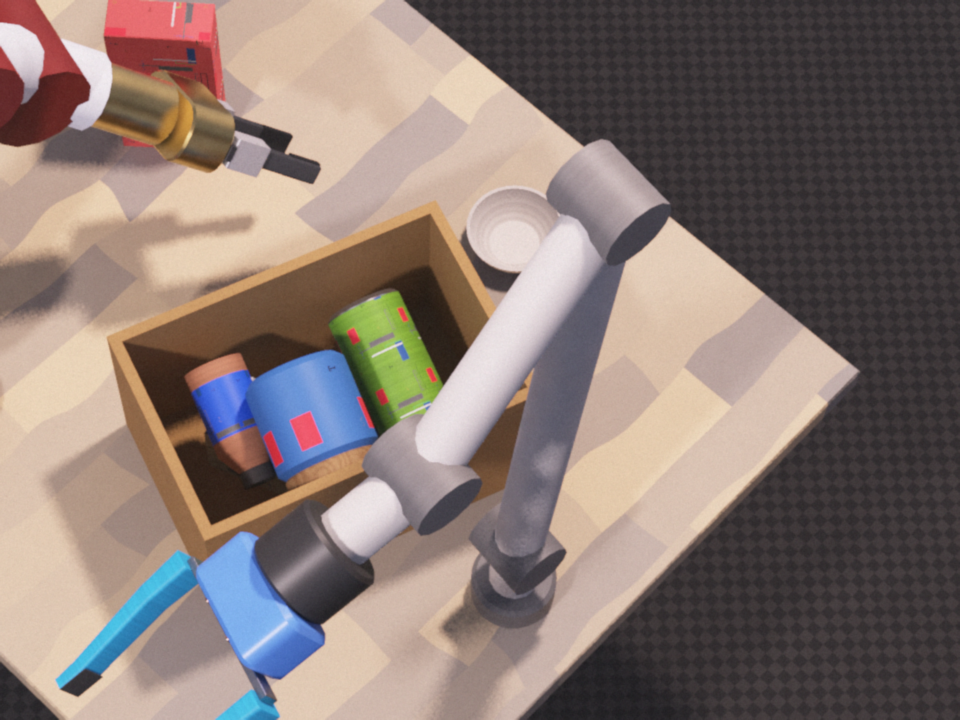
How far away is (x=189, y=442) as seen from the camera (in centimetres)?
217.9

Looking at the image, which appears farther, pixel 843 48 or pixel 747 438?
pixel 843 48

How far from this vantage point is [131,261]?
2.261 meters

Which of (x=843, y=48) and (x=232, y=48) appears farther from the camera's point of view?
(x=843, y=48)

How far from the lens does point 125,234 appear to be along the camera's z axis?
227.3 centimetres

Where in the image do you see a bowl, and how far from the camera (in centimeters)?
[509,226], 228.4 centimeters

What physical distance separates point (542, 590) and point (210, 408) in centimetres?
31.8

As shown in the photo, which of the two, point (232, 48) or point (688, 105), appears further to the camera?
point (688, 105)

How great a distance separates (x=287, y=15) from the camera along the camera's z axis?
238.4cm

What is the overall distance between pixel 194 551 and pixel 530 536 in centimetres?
29.6

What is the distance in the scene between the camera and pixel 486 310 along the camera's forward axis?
2.058m

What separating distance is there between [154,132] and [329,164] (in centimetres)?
28.9

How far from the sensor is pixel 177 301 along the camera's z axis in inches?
88.34

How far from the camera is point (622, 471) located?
85.94 inches

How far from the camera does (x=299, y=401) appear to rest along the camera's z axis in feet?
6.574

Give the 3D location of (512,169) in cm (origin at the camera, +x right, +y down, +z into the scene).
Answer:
(3.0, -17.7, 231.6)

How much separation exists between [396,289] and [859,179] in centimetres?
112.2

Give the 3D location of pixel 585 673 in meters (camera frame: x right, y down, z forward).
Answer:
(0.121, 0.359, 2.848)

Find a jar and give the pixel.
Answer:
[311, 417]
